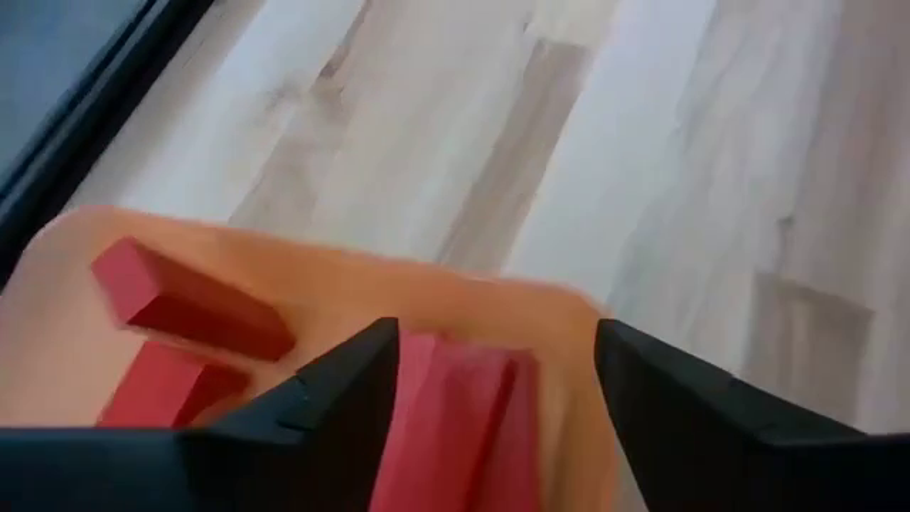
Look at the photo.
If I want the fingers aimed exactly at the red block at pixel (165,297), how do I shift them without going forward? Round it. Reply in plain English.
Shift it 0.09 m left and 0.00 m up.
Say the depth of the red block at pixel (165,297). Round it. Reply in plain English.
I'd estimate 0.13 m.
